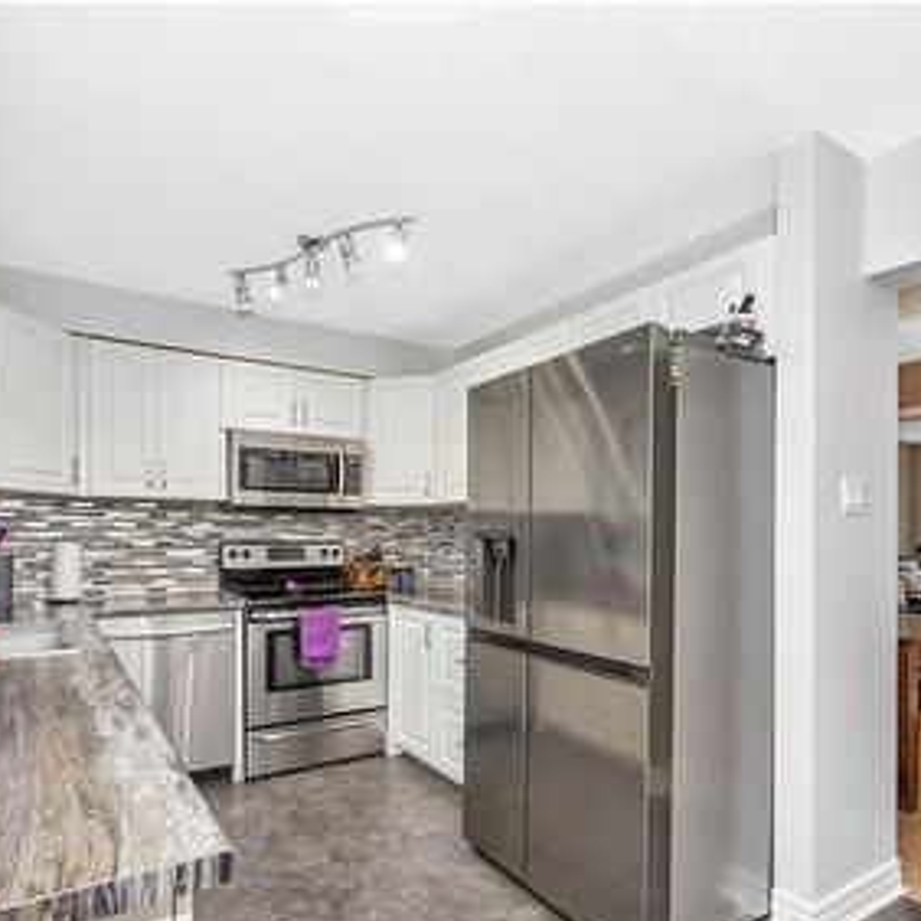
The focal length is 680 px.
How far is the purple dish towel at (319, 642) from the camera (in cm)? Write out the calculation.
Edges: (319, 607), (319, 669)
Real size ≈ 31.7 cm
Size in the image = 669 - 607 = 62 px
Depth = focal length × real size / size in the image = 680 × 31.7 / 62 = 347.7 cm
